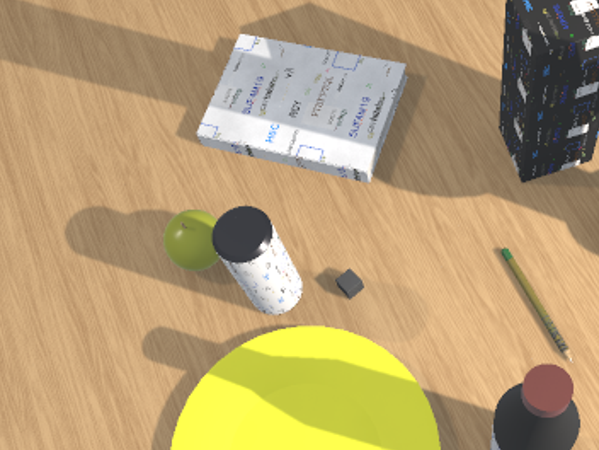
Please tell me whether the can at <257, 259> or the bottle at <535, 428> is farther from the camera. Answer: the can
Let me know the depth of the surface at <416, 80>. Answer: 86.6 centimetres
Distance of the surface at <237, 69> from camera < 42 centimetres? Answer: no
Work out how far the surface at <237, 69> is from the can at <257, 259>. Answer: 30.1 centimetres
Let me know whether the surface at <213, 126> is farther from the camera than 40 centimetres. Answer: yes
